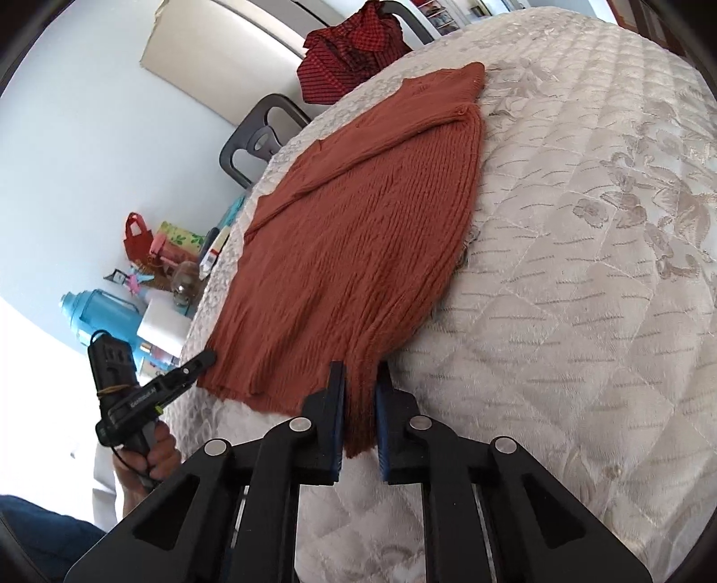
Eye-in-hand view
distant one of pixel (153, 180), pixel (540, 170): Pixel (153, 180).
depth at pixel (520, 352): 8.5 cm.
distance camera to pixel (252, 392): 17.7 cm.
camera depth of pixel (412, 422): 7.9 cm.
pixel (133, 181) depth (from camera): 73.7 cm.
